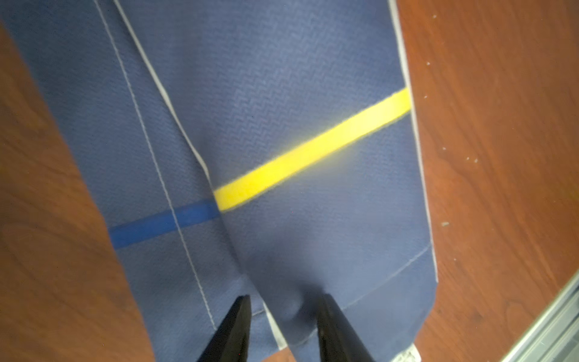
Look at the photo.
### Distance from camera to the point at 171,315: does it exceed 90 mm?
Yes.

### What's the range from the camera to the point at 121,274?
Around 105 mm.

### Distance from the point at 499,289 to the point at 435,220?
They're about 104 mm apart.

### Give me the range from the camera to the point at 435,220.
The depth is 148 mm.

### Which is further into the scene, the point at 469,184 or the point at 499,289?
The more distant is the point at 499,289.

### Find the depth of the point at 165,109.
About 89 mm.

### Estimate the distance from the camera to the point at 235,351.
Depth: 67 mm.

